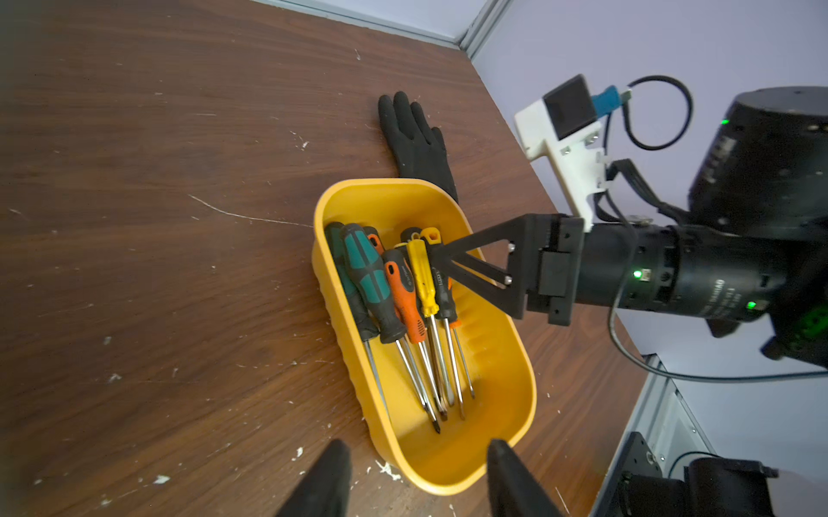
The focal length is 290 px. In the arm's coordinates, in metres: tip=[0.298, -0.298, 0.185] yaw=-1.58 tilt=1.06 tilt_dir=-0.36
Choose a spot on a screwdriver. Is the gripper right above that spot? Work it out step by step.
Screwdriver: pixel (366, 325)
Going straight down, the gripper lands at: (300, 444)
Gap right in the picture ~ 0.034 m
Gap up in the picture ~ 0.084 m
Picture right, in the arm's axes = (cos(yaw), sin(yaw)) = (cos(-1.58), sin(-1.58)) = (-0.009, -1.000)
Picture up, in the arm's axes = (-sin(yaw), cos(yaw)) = (1.000, -0.009)
Move = gap right * picture right + gap up * picture up = 0.034 * (-0.009, -1.000) + 0.084 * (1.000, -0.009) = (0.084, -0.035) m
New position = tip + move = (0.298, -0.298) + (0.084, -0.035) = (0.382, -0.333) m
Distance to move = sqrt(0.084**2 + (-0.035)**2) = 0.091 m
Lined up (within 0.02 m)? 0.091 >= 0.02, so no
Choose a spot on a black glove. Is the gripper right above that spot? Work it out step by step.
Black glove: pixel (415, 141)
Going straight down, the gripper lands at: (300, 444)
Gap right in the picture ~ 0.084 m
Gap up in the picture ~ 0.338 m
Picture right, in the arm's axes = (cos(yaw), sin(yaw)) = (cos(-1.58), sin(-1.58)) = (-0.009, -1.000)
Picture up, in the arm's axes = (-sin(yaw), cos(yaw)) = (1.000, -0.009)
Move = gap right * picture right + gap up * picture up = 0.084 * (-0.009, -1.000) + 0.338 * (1.000, -0.009) = (0.337, -0.087) m
New position = tip + move = (0.298, -0.298) + (0.337, -0.087) = (0.635, -0.385) m
Distance to move = sqrt(0.337**2 + (-0.087)**2) = 0.348 m
Lined up (within 0.02 m)? 0.348 >= 0.02, so no
